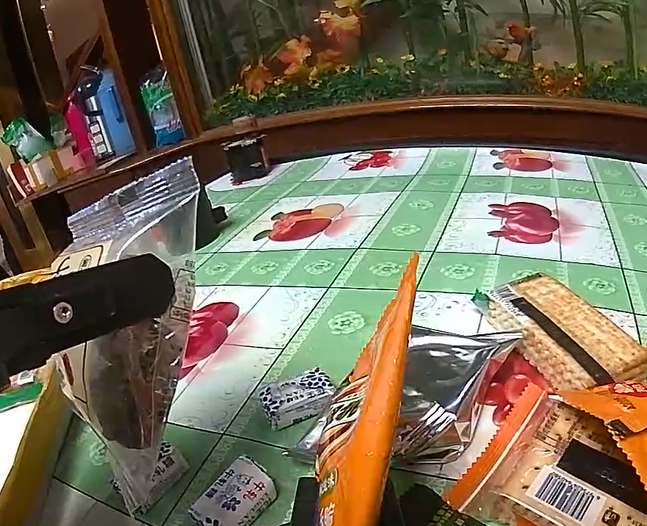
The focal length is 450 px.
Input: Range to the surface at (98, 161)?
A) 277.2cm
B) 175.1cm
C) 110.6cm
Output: B
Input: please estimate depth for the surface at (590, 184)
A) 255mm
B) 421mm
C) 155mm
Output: B
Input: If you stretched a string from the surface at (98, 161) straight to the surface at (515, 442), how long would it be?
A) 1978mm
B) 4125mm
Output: A
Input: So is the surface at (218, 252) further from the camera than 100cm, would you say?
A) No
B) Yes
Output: A
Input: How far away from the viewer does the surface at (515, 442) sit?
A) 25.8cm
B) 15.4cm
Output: B
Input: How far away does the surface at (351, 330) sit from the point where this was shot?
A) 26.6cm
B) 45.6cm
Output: A
